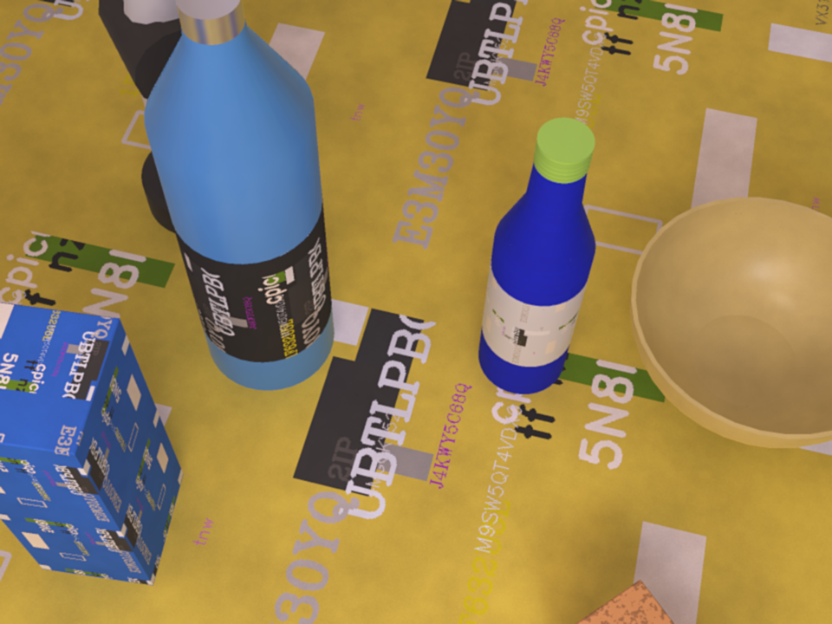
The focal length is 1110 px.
Find which of the bottle at pixel [540, 265] and the bowl at pixel [741, 319] lies farther from the camera. Answer in a sentence.
Of the bottle at pixel [540, 265] and the bowl at pixel [741, 319], the one sitting further away is the bowl.

Find which of the box at pixel [81, 446] and point [559, 276] lies farther from the camera. Answer in a sentence.
Of the box at pixel [81, 446] and point [559, 276], the one sitting further away is point [559, 276].

how far away is the bowl at pixel [741, 319] from the bottle at pixel [540, 265]
No need to be exact. Answer in a sentence.
Between the bottle at pixel [540, 265] and the bowl at pixel [741, 319], the distance is 225 millimetres.

Measure the straight-line distance from point [789, 204] to the box at pixel [81, 446]. No need to be exact. Answer in a sentence.
A straight line from point [789, 204] to the box at pixel [81, 446] would be 492 millimetres long.

What's the straight distance from point [581, 357] over to point [700, 387]? No need to be exact. Tell me briefly.
From point [581, 357] to point [700, 387] it is 83 millimetres.

does point [271, 613] sit further than 900 millimetres away from the lens
Answer yes or no.
No

I'm wondering how far point [559, 276] is from point [271, 613]. No need to be exact. Answer in a sentence.
The actual distance between point [271, 613] and point [559, 276] is close to 268 millimetres.

